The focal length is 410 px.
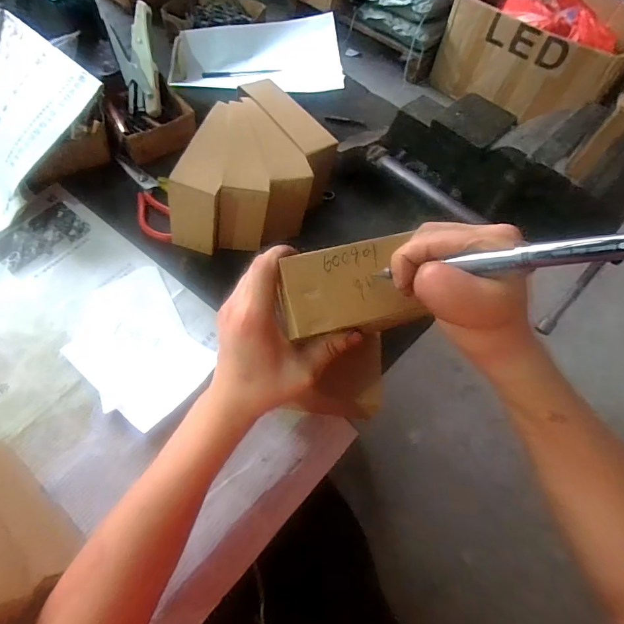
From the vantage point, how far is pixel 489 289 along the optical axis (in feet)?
0.758

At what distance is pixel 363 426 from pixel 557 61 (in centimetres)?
137.5

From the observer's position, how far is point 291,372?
0.301 meters

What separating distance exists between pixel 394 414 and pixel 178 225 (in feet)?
2.650

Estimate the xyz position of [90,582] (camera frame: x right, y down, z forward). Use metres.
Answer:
(-0.141, 0.171, 0.266)

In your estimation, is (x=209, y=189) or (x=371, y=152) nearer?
(x=209, y=189)

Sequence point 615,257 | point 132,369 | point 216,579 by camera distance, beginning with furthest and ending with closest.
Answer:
point 132,369
point 216,579
point 615,257

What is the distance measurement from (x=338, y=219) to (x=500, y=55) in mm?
1429

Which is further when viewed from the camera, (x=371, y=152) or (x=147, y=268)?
(x=371, y=152)

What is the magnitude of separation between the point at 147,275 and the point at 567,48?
62.45 inches

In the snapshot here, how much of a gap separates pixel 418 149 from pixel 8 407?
601 mm

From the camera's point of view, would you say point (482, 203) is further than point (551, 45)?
No

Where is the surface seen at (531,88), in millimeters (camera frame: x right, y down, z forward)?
(813, -835, 1533)

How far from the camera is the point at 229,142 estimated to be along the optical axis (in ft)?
1.536

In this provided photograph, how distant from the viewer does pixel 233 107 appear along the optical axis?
19.48 inches

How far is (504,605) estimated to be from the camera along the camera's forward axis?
95.0 centimetres

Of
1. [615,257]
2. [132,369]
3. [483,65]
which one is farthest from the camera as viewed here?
[483,65]

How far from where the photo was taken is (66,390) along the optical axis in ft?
1.455

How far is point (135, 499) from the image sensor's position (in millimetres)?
287

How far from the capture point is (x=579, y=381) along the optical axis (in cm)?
132.9

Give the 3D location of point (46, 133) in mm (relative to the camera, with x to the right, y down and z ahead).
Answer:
(-344, -231, 498)

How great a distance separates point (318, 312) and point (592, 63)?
161.5 centimetres

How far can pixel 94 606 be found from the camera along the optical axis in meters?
0.263
